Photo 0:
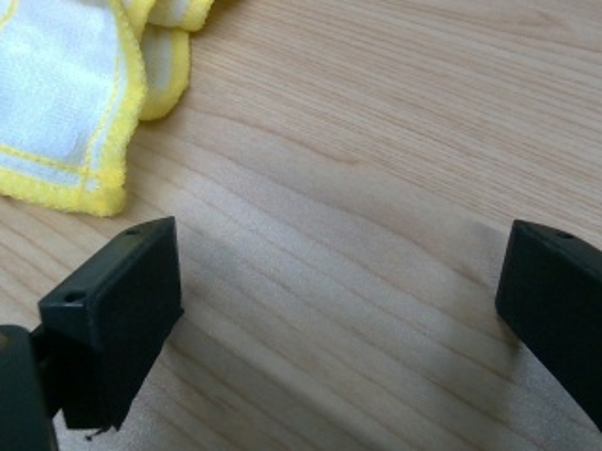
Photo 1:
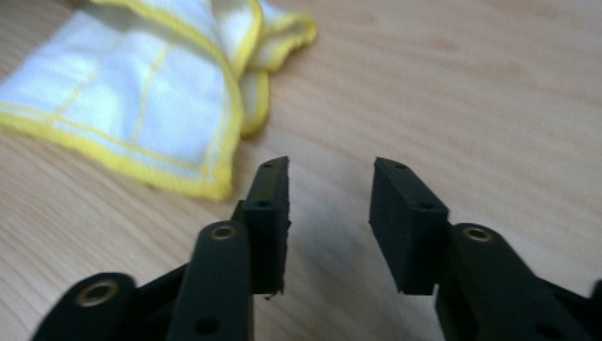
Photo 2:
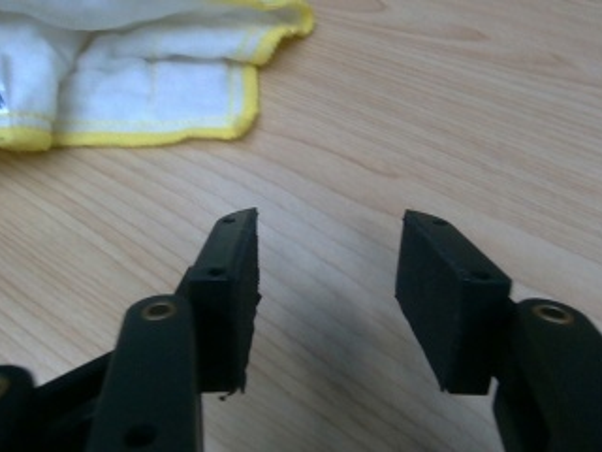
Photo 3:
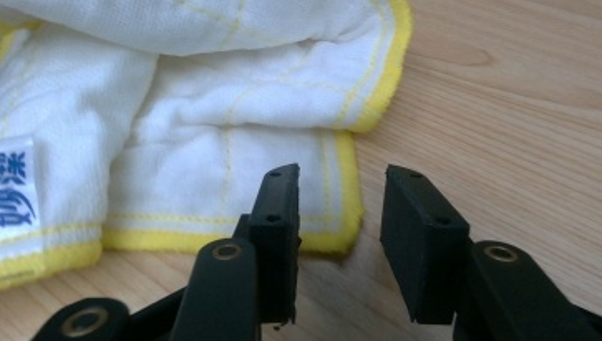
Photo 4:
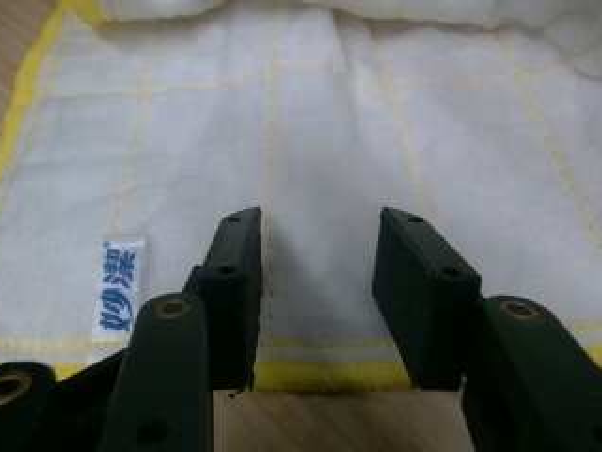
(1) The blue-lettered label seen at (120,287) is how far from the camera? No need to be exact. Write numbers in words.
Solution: four inches
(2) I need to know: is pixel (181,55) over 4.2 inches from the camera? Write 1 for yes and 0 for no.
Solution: 1
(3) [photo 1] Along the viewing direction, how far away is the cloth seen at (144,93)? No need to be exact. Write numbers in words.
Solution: five inches
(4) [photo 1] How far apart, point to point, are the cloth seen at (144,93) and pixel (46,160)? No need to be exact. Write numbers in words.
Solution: two inches
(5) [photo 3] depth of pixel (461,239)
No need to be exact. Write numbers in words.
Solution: three inches
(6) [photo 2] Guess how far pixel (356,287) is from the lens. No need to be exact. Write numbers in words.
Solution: five inches
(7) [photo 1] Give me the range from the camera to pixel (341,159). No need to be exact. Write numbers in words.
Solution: five inches
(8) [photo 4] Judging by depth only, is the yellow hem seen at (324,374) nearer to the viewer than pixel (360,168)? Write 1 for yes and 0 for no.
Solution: 1
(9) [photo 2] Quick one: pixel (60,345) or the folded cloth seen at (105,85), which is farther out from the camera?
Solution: the folded cloth seen at (105,85)
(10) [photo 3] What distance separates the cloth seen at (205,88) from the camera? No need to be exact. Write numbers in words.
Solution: five inches
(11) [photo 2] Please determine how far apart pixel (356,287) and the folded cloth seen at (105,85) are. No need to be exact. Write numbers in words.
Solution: five inches
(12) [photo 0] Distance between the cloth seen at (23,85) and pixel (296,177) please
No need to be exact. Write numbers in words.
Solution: three inches
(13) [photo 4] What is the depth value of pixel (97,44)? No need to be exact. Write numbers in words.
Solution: six inches
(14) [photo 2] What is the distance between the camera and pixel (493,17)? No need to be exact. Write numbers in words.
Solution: eight inches
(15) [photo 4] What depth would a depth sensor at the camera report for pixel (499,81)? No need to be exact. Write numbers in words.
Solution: six inches
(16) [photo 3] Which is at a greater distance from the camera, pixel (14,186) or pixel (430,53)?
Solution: pixel (430,53)
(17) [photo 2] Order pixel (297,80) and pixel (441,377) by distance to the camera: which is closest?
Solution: pixel (441,377)
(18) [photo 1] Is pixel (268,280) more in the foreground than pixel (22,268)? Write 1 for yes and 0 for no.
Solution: 1
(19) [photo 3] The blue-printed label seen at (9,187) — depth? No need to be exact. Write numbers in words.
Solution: four inches
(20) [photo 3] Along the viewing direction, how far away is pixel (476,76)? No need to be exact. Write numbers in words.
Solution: six inches
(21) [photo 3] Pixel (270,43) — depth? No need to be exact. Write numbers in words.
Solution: five inches
